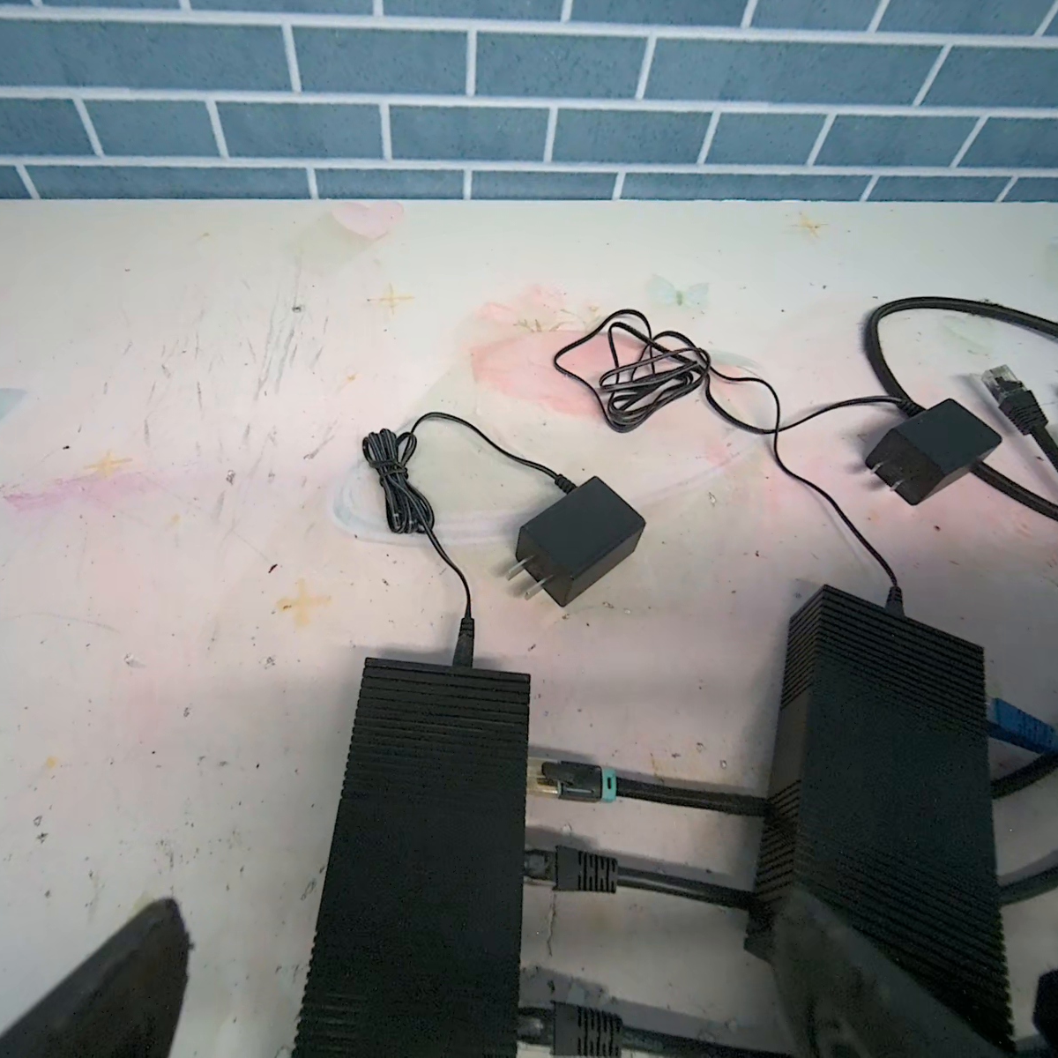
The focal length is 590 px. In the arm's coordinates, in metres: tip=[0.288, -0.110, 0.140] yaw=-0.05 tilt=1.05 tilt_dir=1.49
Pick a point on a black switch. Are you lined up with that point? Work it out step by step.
Black switch: at (428, 825)
Going straight down, the gripper lands at: (444, 960)
Gap right in the picture ≈ -0.007 m
Gap up in the picture ≈ 0.037 m
Picture right, in the arm's axes = (cos(yaw), sin(yaw)) = (cos(-0.05), sin(-0.05)) = (0.999, -0.050)
Picture up, in the arm's axes = (-sin(yaw), cos(yaw)) = (0.050, 0.999)
Move = gap right × picture right + gap up × picture up = -0.007 × (0.999, -0.050) + 0.037 × (0.050, 0.999) = (-0.005, 0.037) m
New position = tip + move = (0.288, -0.110) + (-0.005, 0.037) = (0.283, -0.073) m
Length of the move = √((-0.005)² + 0.037²) = 0.037 m
Lined up (within 0.02 m)? 0.037 ≥ 0.02, so no
